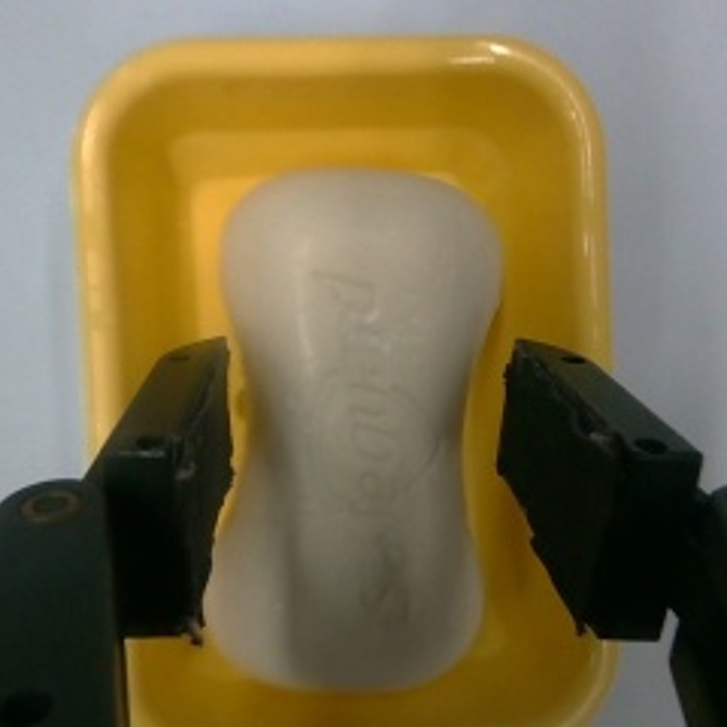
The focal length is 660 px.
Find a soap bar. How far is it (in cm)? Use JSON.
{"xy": [361, 252], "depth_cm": 8.8}
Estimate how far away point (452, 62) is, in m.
0.112
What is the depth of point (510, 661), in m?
0.129
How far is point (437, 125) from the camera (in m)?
0.125
